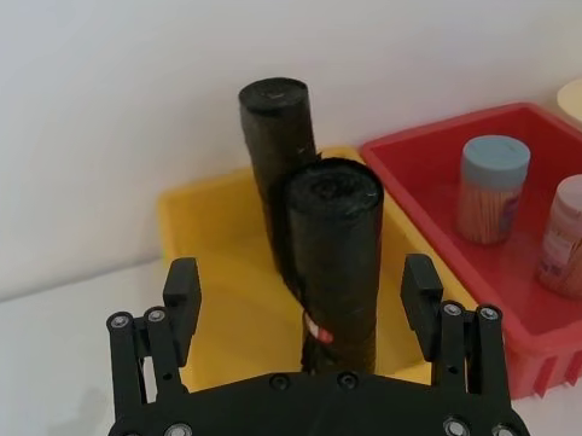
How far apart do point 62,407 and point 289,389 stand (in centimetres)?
27.7

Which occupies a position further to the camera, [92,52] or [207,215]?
[207,215]

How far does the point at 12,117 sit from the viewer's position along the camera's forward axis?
0.340m

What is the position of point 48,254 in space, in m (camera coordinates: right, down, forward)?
(-0.211, 0.032, 0.411)

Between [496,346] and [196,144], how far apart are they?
313mm

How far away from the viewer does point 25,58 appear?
326 millimetres

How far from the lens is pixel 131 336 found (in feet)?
0.463

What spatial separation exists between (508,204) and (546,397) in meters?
0.147

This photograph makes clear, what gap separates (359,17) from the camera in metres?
0.390

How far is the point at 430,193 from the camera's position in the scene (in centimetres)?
45.9

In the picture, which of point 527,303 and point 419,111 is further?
point 419,111

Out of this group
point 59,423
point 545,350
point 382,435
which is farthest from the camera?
point 59,423

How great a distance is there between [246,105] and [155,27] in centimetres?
10.8

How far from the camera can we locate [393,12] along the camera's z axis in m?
0.395

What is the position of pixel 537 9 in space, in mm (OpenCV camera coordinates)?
(228, -193, 437)

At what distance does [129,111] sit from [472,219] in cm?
28.7

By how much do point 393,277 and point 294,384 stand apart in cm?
25.6

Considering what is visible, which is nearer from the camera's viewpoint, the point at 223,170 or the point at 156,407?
the point at 156,407

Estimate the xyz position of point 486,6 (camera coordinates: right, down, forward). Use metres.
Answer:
(0.172, -0.186, 0.417)

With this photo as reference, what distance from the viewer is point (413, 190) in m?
0.459

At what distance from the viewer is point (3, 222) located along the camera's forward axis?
1.231ft

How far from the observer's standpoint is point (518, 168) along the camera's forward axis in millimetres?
352

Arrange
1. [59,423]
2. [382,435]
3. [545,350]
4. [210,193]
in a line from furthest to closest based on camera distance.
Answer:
[210,193]
[59,423]
[545,350]
[382,435]
